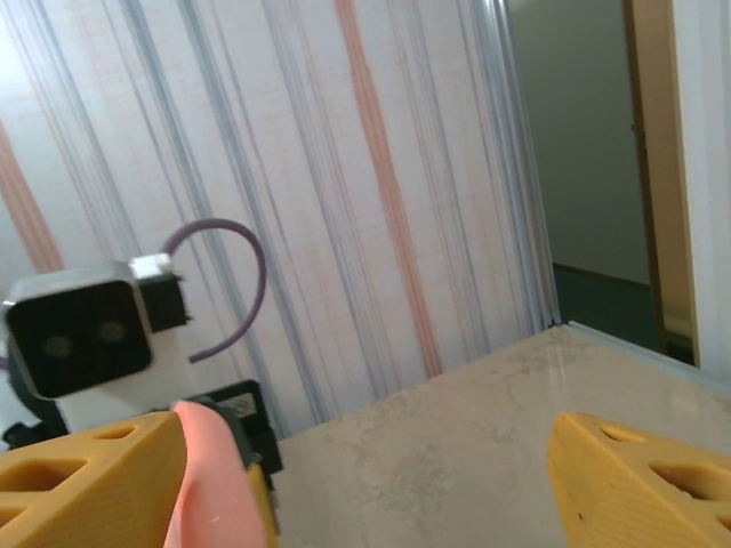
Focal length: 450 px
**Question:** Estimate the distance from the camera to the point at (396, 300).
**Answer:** 80.7 cm.

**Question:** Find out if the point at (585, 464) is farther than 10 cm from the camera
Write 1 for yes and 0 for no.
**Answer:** 0

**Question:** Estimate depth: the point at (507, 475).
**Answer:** 51.9 cm.

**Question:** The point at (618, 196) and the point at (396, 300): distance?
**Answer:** 235.2 cm.

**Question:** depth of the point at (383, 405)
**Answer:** 73.3 cm.

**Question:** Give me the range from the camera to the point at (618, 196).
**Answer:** 260.8 cm.

